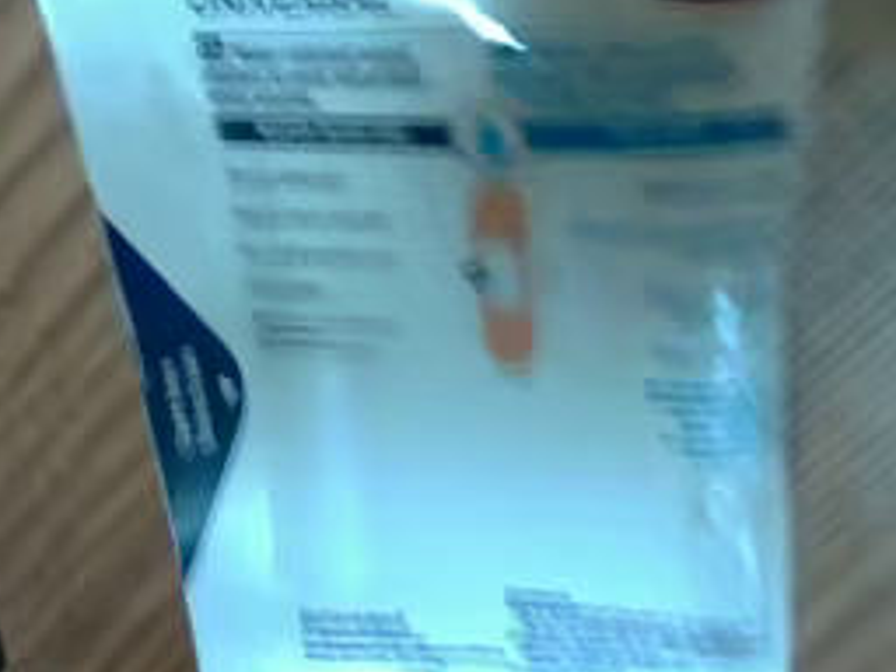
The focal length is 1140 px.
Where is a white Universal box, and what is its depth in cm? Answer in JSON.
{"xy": [460, 295], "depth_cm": 12.9}
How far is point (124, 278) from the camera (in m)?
0.131
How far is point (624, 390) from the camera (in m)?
0.131
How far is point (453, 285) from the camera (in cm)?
12.9
